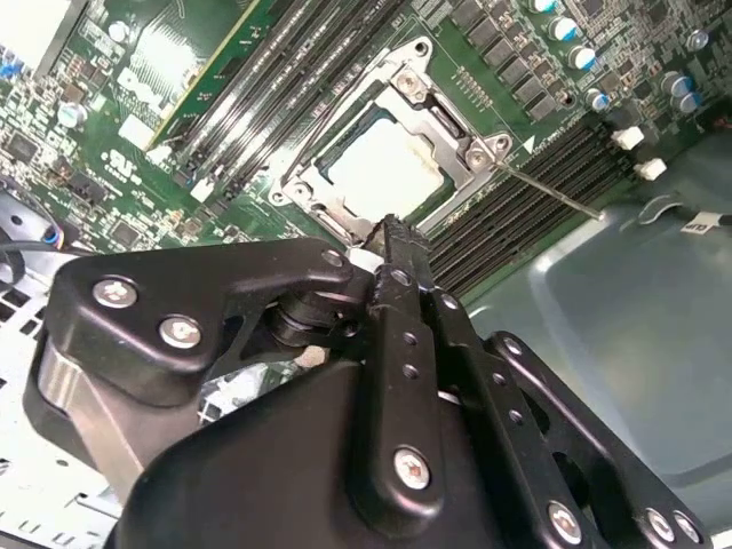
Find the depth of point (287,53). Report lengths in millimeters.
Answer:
185
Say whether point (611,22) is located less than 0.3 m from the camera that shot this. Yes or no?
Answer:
yes
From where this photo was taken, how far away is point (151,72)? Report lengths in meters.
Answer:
0.193
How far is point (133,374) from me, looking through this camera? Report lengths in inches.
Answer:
2.5
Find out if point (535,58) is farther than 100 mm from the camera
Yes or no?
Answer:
yes
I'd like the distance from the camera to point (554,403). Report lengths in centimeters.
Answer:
10.4
